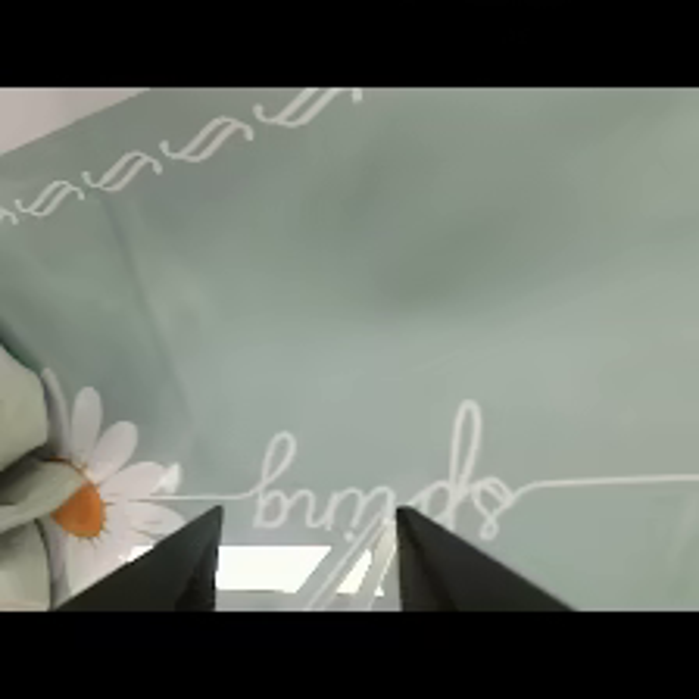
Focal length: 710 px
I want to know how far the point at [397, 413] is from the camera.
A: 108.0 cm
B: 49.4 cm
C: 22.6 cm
C

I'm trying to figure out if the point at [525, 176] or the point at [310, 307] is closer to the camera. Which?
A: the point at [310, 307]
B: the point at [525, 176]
B

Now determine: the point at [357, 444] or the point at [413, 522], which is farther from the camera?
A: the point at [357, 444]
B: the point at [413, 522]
A

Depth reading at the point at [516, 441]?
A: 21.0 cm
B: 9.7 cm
A

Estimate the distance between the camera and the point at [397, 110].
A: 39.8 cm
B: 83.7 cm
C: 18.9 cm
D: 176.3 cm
C

